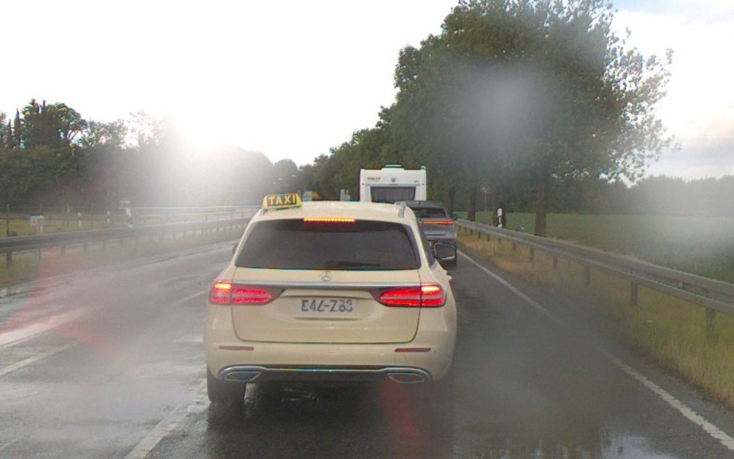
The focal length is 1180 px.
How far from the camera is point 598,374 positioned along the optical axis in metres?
10.5

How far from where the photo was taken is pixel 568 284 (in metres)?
20.2

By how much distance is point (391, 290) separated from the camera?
7.85m

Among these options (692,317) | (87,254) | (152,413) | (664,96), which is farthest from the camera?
(664,96)

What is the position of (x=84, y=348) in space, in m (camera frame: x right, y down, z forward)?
(-2.88, 1.16, 12.26)

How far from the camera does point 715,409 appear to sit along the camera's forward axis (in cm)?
863

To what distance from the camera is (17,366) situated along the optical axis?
10986 millimetres

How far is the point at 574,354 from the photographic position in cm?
1188

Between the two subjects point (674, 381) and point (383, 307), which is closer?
point (383, 307)

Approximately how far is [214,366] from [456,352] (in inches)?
63.4

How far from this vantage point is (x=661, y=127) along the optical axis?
4665 cm

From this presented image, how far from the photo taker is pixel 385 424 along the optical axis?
7815 mm

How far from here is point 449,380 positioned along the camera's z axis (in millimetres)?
8055

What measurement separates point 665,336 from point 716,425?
190 inches

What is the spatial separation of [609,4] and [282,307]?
4458cm

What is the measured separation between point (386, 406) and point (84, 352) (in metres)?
5.22

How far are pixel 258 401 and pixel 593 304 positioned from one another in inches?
385

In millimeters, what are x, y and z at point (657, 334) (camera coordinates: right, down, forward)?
(3129, 1082, 12527)

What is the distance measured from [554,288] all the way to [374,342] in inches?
482

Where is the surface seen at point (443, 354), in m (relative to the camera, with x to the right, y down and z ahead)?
(0.52, 0.79, 7.85)

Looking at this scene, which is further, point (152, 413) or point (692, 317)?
point (692, 317)

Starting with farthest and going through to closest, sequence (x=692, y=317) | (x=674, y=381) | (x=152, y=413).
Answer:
(x=692, y=317) → (x=674, y=381) → (x=152, y=413)
